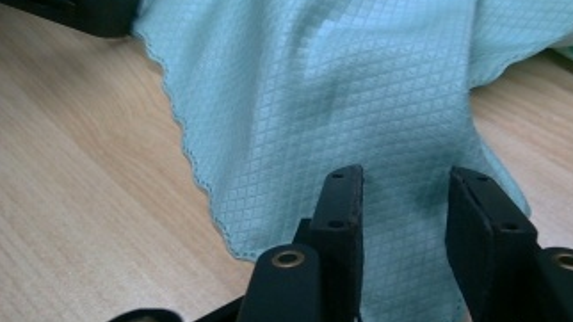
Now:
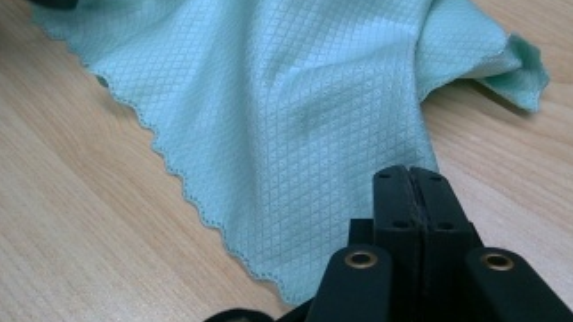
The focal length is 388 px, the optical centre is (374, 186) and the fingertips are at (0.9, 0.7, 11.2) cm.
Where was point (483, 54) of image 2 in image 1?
out of view
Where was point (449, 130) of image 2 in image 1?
[527, 109]
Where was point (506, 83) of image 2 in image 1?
out of view
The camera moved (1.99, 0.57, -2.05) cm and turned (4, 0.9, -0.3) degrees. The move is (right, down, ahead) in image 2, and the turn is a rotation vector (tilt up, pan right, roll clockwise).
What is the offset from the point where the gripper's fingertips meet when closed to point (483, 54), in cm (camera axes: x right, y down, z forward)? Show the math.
In image 1: out of view, so can't triangulate
Estimated depth ~ 13.8 cm
Right of the camera = (x - centre x) * depth / focal length = (483 - 374) * 13.8 / 388 = 3.9 cm
Down from the camera = (y - centre y) * depth / focal length = (54 - 186) * 13.8 / 388 = -4.7 cm
Offset = (right, down, depth) - fingertips = (3.9, -4.7, 13.8) - (0.9, 0.7, 11.2) = (3.0, -5.4, 2.6) cm
Would closing now pinch that exact spot? no
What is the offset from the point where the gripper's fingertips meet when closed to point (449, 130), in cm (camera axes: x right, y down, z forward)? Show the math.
In image 1: (527, 109)
Lens distortion: small
With the camera's turn undone = (527, 109) rotated by (-4, -0.9, 0.3) degrees = (519, 138)
Parallax in x = 519 - 449 = 70 px
Pixels from centre = 519 - 374 = 145 px
Depth = (focal length * move right - pixels from centre * move ahead) / parallax = (388 * 1.99 - 145 * (-2.05)) / 70 = (772.12 - (-297.25)) / 70 = 1069.37 / 70 = 15.3 cm
Right of the camera = (x - centre x) * depth / focal length = (449 - 374) * 15.3 / 388 = 3.0 cm
Down from the camera = (y - centre y) * depth / focal length = (130 - 186) * 15.3 / 388 = -2.2 cm
Offset = (right, down, depth) - fingertips = (3.0, -2.2, 15.3) - (0.9, 0.7, 11.2) = (2.1, -2.9, 4.1) cm
Would closing now pinch that exact spot? no
